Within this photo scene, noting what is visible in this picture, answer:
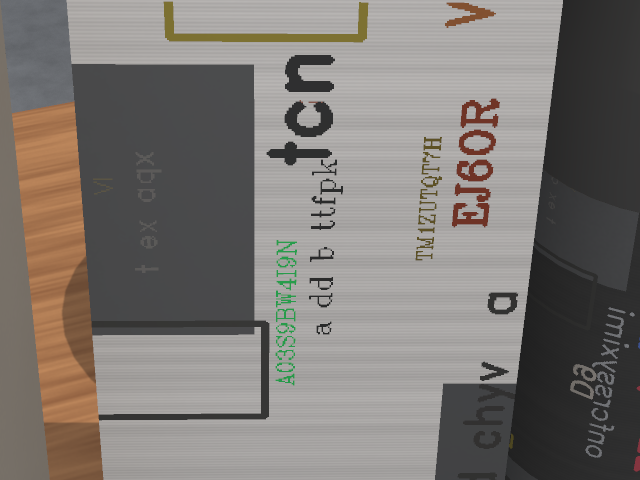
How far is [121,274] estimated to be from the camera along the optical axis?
0.837 feet

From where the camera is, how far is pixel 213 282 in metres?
0.26

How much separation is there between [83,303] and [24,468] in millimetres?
180

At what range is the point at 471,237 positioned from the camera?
0.831 feet

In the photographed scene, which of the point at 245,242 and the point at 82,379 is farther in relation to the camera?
the point at 82,379

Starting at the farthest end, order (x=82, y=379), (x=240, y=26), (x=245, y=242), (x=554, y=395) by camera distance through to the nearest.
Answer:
(x=82, y=379), (x=554, y=395), (x=245, y=242), (x=240, y=26)

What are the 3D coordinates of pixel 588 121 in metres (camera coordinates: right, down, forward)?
(0.046, -0.020, 0.272)

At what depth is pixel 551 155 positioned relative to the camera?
0.926 feet

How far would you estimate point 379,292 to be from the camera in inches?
10.19

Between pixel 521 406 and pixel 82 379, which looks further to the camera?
pixel 82 379

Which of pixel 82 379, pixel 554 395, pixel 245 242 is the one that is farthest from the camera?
pixel 82 379

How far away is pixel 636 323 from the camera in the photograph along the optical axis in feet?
0.94

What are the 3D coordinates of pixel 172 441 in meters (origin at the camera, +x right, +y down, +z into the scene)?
(-0.026, 0.035, 0.276)

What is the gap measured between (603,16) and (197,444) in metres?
0.10

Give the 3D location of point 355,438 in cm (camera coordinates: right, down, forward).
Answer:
(0.6, 3.5, 27.7)

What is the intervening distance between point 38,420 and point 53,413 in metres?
0.14

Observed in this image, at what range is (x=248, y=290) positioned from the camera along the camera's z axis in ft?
0.85

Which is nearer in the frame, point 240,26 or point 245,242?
point 240,26

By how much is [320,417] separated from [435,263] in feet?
0.12

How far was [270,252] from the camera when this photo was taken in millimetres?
254

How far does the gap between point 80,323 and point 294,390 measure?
173mm

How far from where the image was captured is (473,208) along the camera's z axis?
25.0 centimetres

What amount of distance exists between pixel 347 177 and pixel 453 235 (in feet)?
0.07
